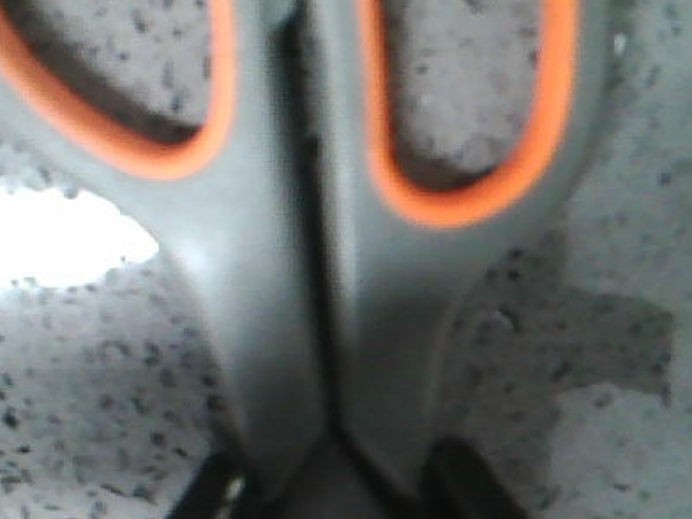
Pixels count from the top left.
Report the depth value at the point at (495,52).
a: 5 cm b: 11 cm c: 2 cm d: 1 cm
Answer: b
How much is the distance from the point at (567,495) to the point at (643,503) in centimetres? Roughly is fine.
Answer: 1 cm
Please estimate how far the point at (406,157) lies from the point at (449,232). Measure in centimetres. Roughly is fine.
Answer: 1 cm
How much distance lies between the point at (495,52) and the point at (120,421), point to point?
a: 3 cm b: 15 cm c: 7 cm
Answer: c
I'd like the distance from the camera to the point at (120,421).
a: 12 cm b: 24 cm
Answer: a
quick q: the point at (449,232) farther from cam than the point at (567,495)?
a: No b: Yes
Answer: a
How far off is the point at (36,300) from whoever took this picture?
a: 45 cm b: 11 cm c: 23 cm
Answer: b
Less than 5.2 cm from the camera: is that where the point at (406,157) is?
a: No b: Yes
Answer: a
